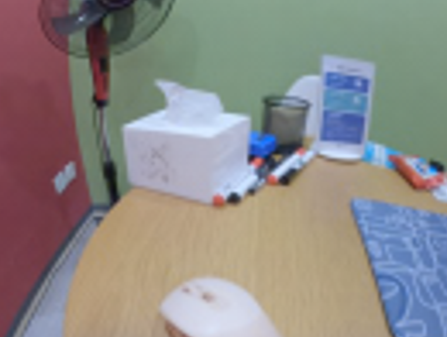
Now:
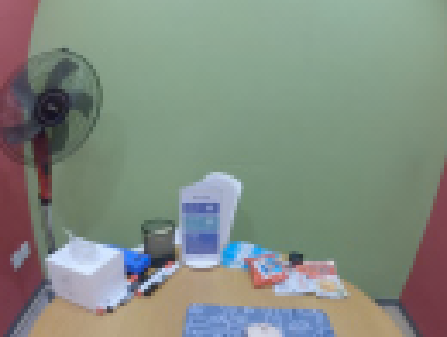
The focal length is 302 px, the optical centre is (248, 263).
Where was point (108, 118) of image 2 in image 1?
[176, 19]
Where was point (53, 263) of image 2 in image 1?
[138, 130]
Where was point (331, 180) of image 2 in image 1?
[426, 103]
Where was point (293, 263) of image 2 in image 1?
[438, 170]
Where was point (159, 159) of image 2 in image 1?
[239, 62]
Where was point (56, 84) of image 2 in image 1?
out of view
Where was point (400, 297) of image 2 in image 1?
out of view
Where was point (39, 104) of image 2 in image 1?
out of view
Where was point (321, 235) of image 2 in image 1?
hidden
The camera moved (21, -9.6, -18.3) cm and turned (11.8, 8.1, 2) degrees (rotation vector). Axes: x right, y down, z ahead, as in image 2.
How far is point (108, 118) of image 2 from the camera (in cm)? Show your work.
In image 1: (176, 19)
Lens distortion: too large to triangulate
Depth by eye ≈ 122.9 cm
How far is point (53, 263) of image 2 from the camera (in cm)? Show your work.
In image 1: (138, 130)
Lens distortion: too large to triangulate
Depth by eye ≈ 53.9 cm
